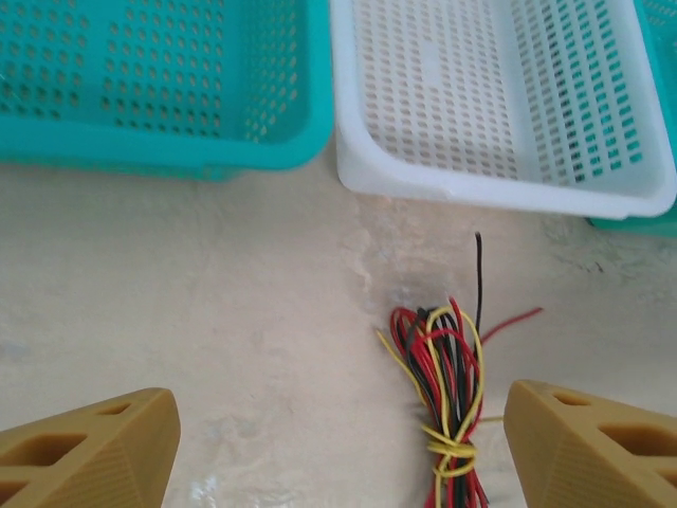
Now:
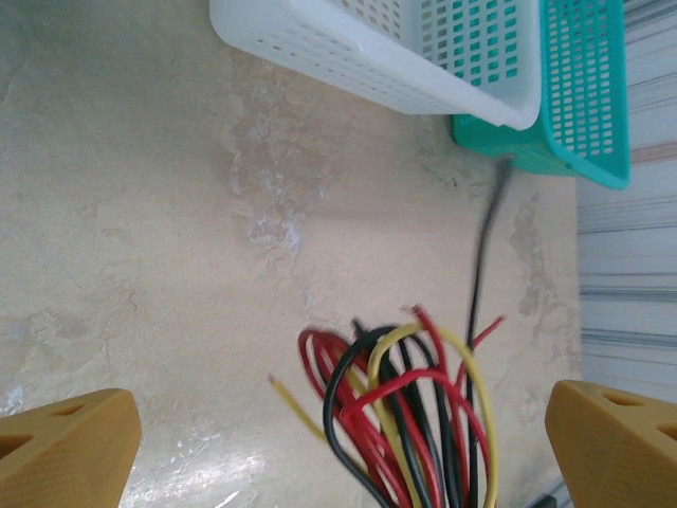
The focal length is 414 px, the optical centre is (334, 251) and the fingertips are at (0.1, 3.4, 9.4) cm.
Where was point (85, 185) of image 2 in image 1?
[255, 318]
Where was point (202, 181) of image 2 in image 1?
[340, 303]
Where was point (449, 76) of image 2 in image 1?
[549, 188]
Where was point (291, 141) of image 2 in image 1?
[414, 257]
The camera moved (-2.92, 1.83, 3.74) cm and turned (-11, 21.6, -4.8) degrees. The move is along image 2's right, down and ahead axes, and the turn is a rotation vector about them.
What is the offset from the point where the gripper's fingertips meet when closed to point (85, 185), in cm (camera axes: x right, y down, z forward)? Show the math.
Same point in image 1: (255, 318)
Lens distortion: small
Without the rotation = (255, 318) rotated by (11, -21.6, 4.8) degrees = (70, 226)
Disparity in y = 226 − 185 = 41 px
Pixels from centre = 226 − 251 = -25 px
Depth = (focal length × move down − pixels from centre × move ahead) ÷ disparity = (414 × 1.83 − (-25) × 3.74) ÷ 41 = (757.62 − (-93.5)) ÷ 41 = 851.12 ÷ 41 = 20.8 cm
Right of the camera ≈ -12.7 cm
Down from the camera ≈ -3.3 cm
Offset = (right, down, depth) − fingertips = (-12.7, -3.3, 20.8) − (0.1, 3.4, 9.4) = (-12.8, -6.7, 11.4) cm
Would the fingertips close on that exact spot? no
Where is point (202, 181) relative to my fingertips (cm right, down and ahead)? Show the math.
Same point in image 1: (340, 303)
Lens distortion: small
Without the rotation = (340, 303) rotated by (11, -21.6, 4.8) degrees = (176, 217)
Disparity in y = 217 − 181 = 36 px
Pixels from centre = 217 − 251 = -34 px
Depth = (focal length × move down − pixels from centre × move ahead) ÷ disparity = (414 × 1.83 − (-34) × 3.74) ÷ 36 = (757.62 − (-127.16)) ÷ 36 = 884.78 ÷ 36 = 24.6 cm
Right of the camera = (x − centre x) × depth ÷ focal length = (202 − 334) × 24.6 ÷ 414 = -7.8 cm
Down from the camera = (y − centre y) × depth ÷ focal length = (181 − 251) × 24.6 ÷ 414 = -4.2 cm
Offset = (right, down, depth) − fingertips = (-7.8, -4.2, 24.6) − (0.1, 3.4, 9.4) = (-7.9, -7.6, 15.2) cm
Would the fingertips close on that exact spot? no
